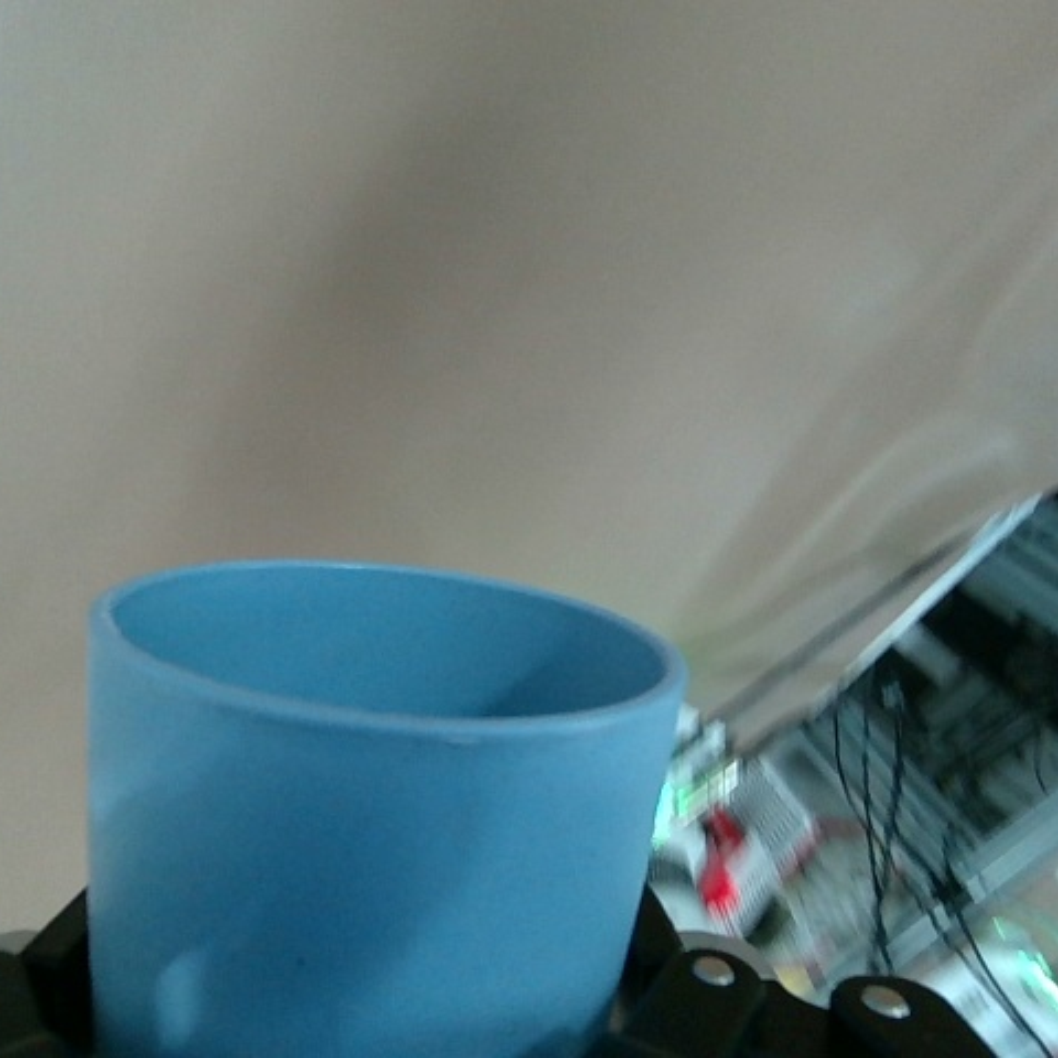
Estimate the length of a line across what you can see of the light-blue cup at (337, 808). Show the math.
True span ≈ 6.6 cm
Endpoints: (91, 808), (653, 808)
Apparent span = 653 − 91 = 562 px
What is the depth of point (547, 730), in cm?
8.5
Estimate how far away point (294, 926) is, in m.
0.085
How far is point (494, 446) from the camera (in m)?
0.504
